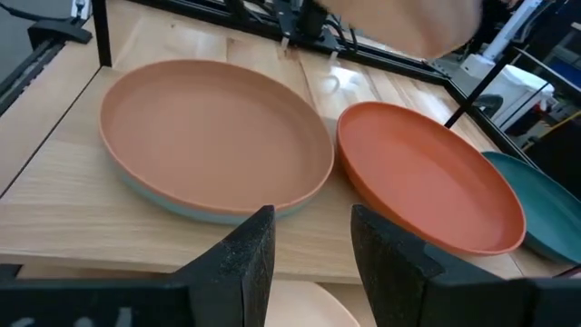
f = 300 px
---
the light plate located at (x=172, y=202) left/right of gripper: left
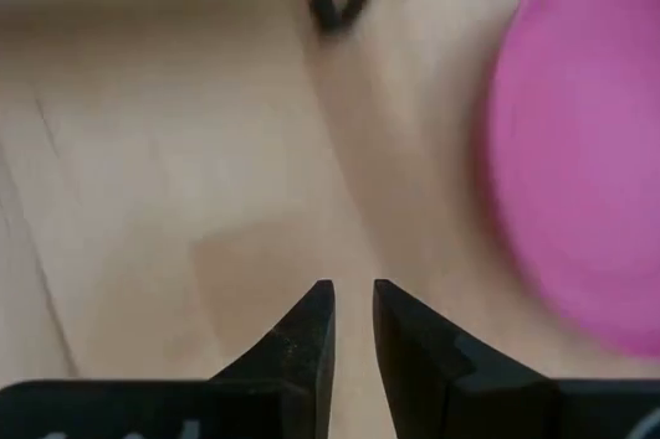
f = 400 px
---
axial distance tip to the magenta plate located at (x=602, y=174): 11.7 cm
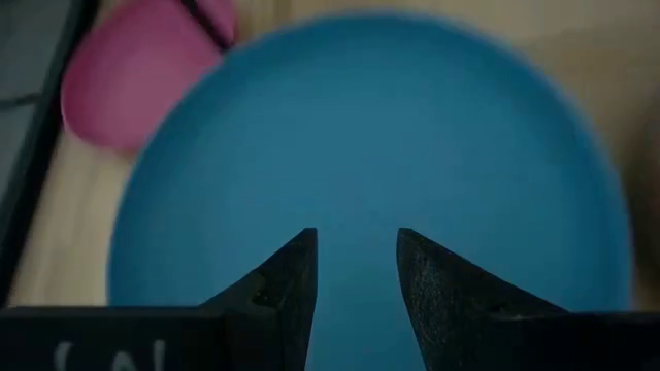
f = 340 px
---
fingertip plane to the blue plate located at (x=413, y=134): 8.0 cm
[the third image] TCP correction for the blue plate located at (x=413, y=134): 3.3 cm to the right; 2.2 cm up
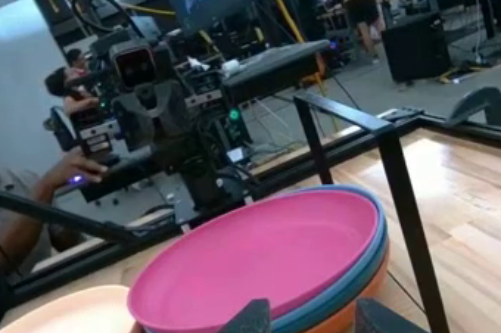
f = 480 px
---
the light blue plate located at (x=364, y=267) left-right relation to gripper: right
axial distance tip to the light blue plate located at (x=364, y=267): 17.6 cm
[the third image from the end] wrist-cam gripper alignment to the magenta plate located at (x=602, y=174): 14.2 cm to the right; 0.6 cm up
